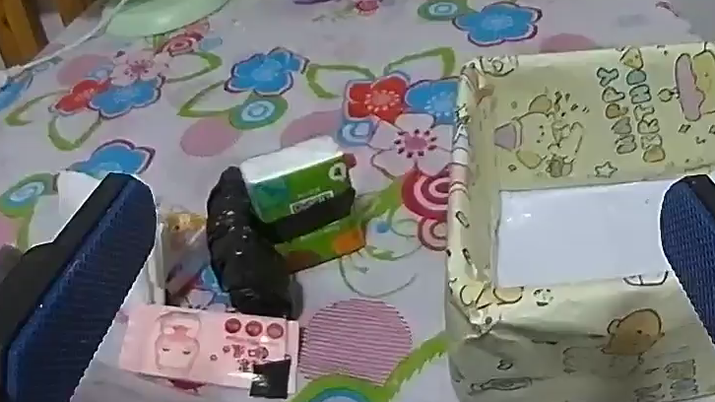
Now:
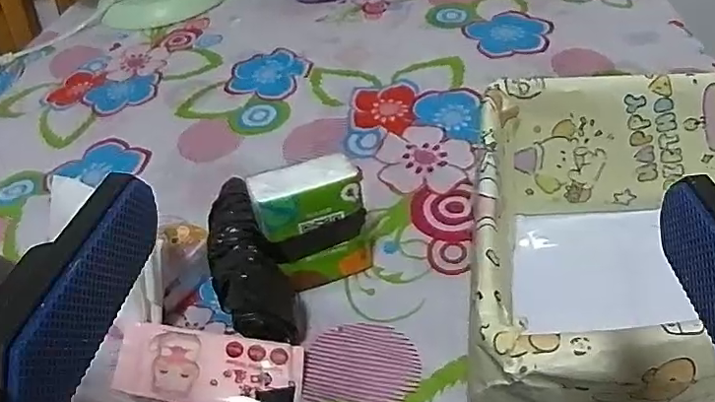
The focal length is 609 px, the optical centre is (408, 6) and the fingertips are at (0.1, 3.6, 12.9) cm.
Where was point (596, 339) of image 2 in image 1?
[559, 290]
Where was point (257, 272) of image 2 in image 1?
[252, 249]
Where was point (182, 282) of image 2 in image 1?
[184, 267]
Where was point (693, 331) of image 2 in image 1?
[654, 282]
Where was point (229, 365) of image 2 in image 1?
[228, 340]
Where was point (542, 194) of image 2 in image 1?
[524, 170]
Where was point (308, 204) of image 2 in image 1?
[298, 185]
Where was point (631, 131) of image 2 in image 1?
[606, 104]
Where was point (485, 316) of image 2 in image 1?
[452, 272]
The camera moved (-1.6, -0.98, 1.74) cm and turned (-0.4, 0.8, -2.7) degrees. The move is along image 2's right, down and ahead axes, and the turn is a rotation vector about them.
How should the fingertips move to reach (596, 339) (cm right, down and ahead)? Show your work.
Same point in image 1: (559, 290)
Lens distortion: too large to triangulate
Depth by eye ≈ 15.8 cm
Right of the camera ≈ 5.7 cm
Down from the camera ≈ 10.1 cm
Offset = (right, down, depth) - fingertips = (5.7, 10.1, 15.8) - (0.1, 3.6, 12.9) = (5.6, 6.5, 2.9) cm
Between the fingers? no
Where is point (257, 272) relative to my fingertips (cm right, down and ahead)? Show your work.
Same point in image 1: (252, 249)
Lens distortion: too large to triangulate
Depth by eye ≈ 26.0 cm
Right of the camera ≈ -7.1 cm
Down from the camera ≈ 12.5 cm
Offset = (right, down, depth) - fingertips = (-7.1, 12.5, 26.0) - (0.1, 3.6, 12.9) = (-7.2, 8.9, 13.1) cm
Between the fingers? no
